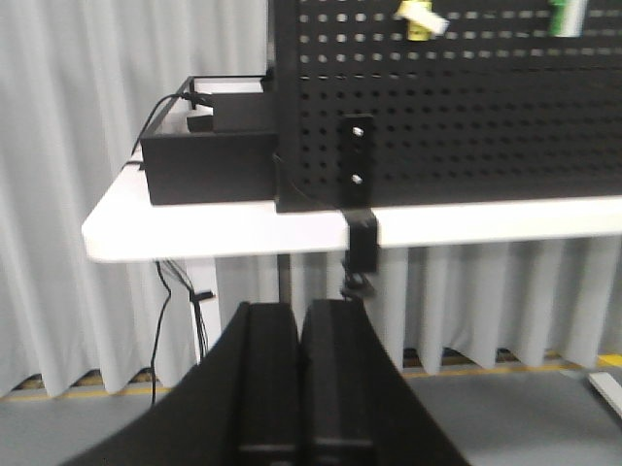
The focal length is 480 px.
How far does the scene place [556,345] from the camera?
4.819 feet

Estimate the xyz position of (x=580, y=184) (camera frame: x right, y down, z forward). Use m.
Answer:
(0.283, -0.028, 0.487)

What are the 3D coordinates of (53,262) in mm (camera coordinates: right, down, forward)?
(-637, 130, 1244)

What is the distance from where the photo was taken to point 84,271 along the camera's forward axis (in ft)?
3.945

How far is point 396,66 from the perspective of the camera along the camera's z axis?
422 mm

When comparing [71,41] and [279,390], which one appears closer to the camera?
[279,390]

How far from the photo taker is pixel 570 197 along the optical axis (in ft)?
1.611

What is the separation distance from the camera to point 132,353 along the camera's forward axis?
1365 mm

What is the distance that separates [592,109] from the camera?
45.4cm

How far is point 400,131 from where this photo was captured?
446mm

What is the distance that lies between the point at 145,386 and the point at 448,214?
3.908ft

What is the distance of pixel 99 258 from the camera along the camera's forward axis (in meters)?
0.429

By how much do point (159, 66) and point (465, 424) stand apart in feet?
3.871

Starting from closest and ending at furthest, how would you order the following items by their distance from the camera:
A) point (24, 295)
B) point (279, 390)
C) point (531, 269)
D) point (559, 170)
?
point (279, 390), point (559, 170), point (24, 295), point (531, 269)

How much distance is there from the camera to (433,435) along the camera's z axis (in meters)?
0.069

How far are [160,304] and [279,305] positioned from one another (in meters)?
1.246

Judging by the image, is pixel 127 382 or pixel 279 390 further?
pixel 127 382

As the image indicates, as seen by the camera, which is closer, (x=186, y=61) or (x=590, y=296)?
(x=186, y=61)

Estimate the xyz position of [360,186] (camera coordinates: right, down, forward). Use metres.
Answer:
(0.058, -0.025, 0.461)

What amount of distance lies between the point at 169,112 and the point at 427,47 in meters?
0.323

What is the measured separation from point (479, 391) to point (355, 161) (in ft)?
3.828

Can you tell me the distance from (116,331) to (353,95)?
1114 millimetres

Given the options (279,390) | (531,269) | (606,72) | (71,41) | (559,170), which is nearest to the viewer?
(279,390)
